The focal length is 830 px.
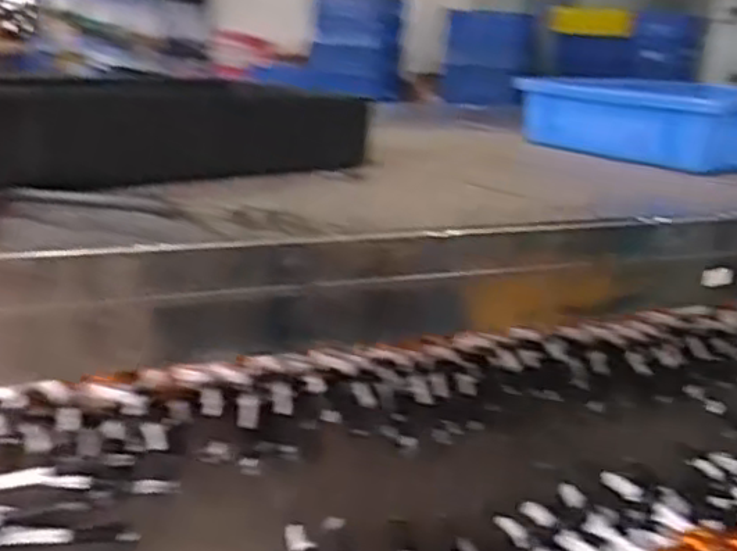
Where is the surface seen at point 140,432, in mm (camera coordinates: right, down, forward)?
(-269, 189, 1011)

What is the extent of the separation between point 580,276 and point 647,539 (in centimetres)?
37.3

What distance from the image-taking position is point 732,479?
86.1 centimetres

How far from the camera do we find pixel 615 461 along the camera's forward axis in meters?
1.036

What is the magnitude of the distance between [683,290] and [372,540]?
53.7cm

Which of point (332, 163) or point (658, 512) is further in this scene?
point (658, 512)

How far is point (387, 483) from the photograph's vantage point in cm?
101.0

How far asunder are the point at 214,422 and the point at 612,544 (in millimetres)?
512

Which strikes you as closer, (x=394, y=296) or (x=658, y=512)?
(x=394, y=296)

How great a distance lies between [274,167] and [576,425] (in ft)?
2.036

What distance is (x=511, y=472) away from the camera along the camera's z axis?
0.995m

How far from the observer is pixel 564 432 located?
43.03 inches

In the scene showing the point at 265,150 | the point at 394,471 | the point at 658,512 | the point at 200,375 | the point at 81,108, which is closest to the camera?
the point at 81,108

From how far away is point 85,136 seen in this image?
0.614 metres

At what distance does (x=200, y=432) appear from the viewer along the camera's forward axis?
1.030m

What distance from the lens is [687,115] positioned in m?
0.831

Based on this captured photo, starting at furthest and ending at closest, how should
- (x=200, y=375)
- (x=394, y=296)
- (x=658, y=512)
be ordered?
(x=200, y=375) → (x=658, y=512) → (x=394, y=296)

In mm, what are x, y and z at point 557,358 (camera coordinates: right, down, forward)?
(286, 126, 1220)

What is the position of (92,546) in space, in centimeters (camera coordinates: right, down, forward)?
(-27.2, 27.0, 83.9)

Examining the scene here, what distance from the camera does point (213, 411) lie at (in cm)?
104.5

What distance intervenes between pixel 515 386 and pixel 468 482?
0.618 ft

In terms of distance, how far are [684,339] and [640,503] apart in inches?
23.47

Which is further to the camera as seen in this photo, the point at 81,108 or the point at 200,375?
the point at 200,375
